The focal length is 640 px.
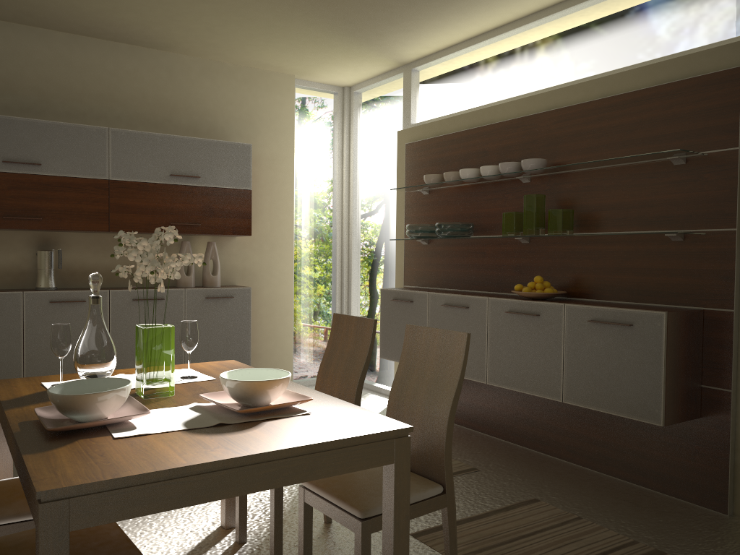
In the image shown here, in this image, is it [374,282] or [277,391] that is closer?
[277,391]

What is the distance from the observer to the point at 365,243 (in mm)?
6284

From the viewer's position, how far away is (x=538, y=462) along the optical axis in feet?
13.3

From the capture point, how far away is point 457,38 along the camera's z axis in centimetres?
499

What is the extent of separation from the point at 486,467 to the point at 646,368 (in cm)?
122

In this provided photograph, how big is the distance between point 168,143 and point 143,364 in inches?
129

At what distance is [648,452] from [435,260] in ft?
7.12

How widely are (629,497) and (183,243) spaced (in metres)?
3.79

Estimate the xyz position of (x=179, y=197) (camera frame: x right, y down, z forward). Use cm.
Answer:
(-153, -64, 514)

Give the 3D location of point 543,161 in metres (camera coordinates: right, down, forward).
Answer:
(1.09, -0.73, 4.03)

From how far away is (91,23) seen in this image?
4.75 m

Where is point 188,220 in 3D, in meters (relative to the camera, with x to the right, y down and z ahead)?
(-1.47, -0.46, 5.19)

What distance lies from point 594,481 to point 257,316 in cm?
332

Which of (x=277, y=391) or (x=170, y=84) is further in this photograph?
(x=170, y=84)

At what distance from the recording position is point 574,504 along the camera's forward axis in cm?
338

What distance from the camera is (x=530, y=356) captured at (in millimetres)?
3875

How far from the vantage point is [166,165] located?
16.7 ft

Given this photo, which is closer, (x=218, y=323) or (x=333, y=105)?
(x=218, y=323)

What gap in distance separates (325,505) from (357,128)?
4733 millimetres

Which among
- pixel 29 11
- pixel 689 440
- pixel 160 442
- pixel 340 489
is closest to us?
pixel 160 442

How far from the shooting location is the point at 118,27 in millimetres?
4819

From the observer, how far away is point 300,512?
237 centimetres

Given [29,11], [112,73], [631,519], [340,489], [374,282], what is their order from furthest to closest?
1. [374,282]
2. [112,73]
3. [29,11]
4. [631,519]
5. [340,489]
